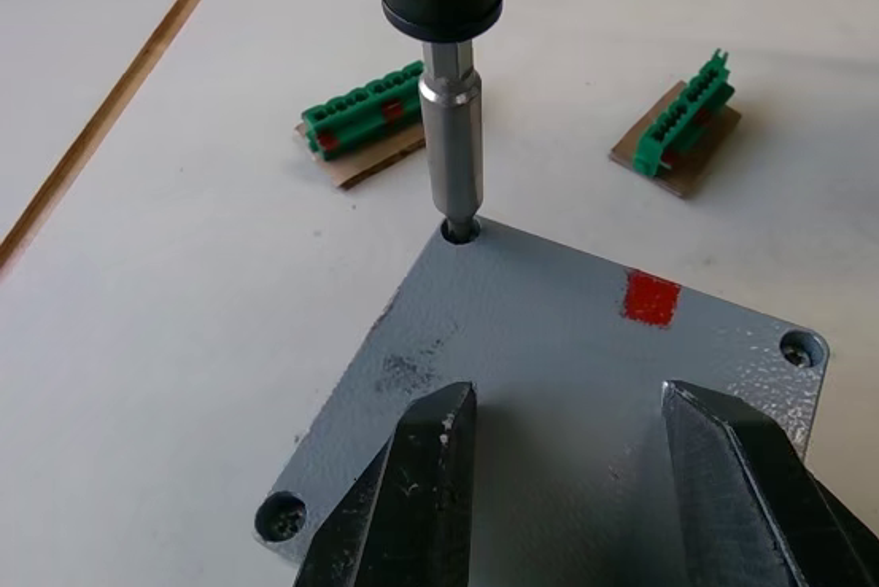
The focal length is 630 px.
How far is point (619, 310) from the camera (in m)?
0.110
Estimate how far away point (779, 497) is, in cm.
6.6
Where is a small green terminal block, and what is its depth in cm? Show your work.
Position in the image: (352, 121)
Endpoints: (358, 88), (380, 138)
Span in pixels = sqrt((380 - 358)^2 + (138 - 88)^2) = 55 px
Actual span: about 1.6 cm
Distance = focal length * actual span / span in pixels = 630 * 1.6 / 55 = 18.3 cm
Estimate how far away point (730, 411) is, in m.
0.083
